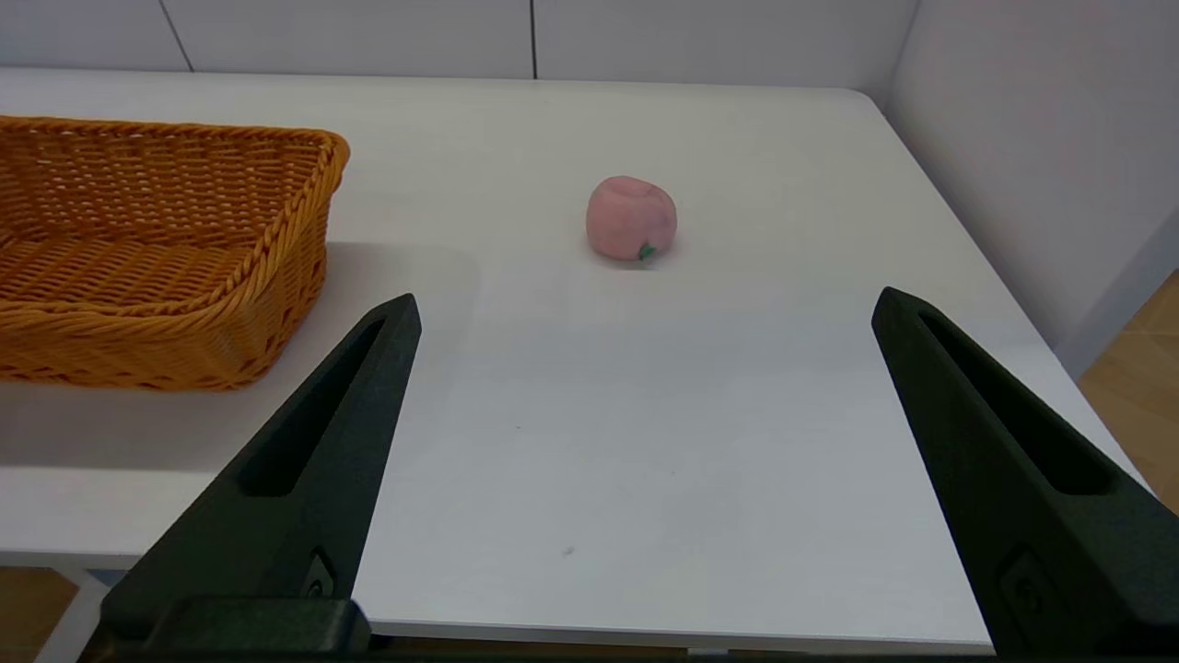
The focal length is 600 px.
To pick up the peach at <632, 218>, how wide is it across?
It's about 6.2 cm across.
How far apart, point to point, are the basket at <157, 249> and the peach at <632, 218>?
Roughly 32.6 cm.
